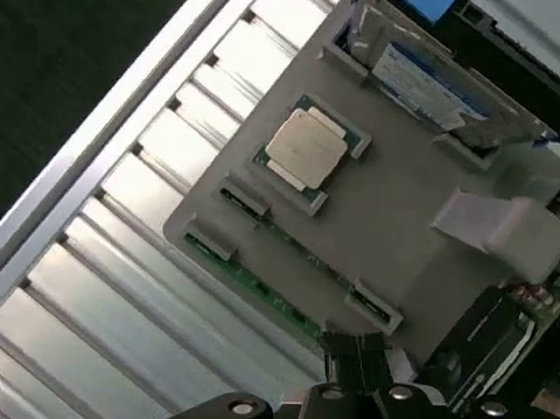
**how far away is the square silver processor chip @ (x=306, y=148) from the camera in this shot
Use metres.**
About 0.349 metres.

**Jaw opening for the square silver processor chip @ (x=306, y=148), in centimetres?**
Just about 4.3 centimetres.

